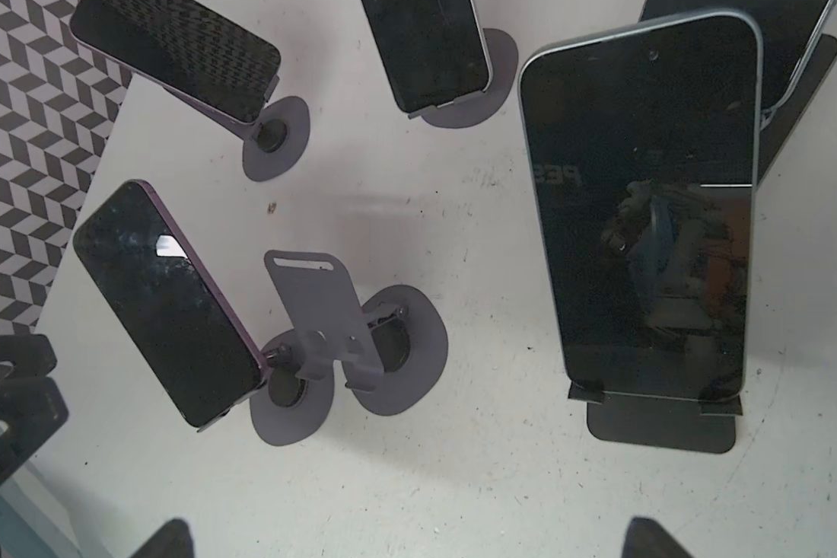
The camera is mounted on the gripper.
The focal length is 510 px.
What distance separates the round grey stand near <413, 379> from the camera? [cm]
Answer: 34.1 cm.
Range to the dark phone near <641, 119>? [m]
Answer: 0.166 m.
